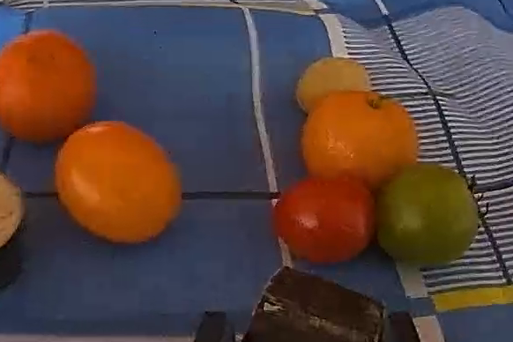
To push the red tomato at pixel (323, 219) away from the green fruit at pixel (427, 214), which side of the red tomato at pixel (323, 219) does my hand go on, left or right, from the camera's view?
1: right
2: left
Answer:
1
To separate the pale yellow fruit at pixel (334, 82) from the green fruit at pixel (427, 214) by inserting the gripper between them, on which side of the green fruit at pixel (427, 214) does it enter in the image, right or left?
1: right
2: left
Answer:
2
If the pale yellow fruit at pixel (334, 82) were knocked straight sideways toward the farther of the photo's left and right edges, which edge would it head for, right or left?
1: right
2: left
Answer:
2
